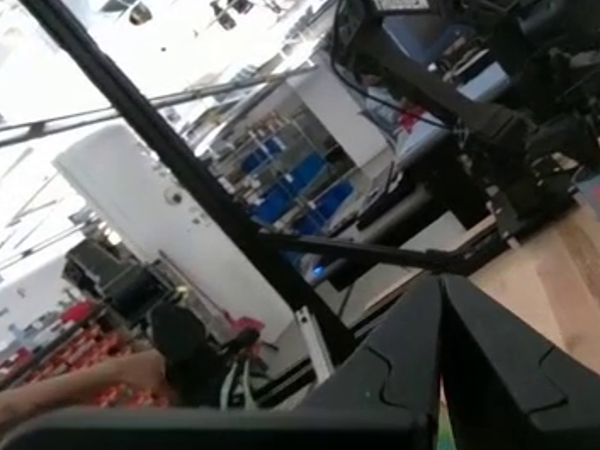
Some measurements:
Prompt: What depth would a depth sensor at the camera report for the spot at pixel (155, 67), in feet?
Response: 16.6 feet

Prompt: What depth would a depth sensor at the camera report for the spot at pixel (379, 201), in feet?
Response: 4.2 feet

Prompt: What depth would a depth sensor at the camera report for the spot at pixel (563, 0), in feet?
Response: 1.7 feet

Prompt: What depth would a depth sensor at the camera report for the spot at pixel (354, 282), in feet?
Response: 4.0 feet

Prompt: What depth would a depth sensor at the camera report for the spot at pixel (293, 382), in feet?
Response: 3.1 feet

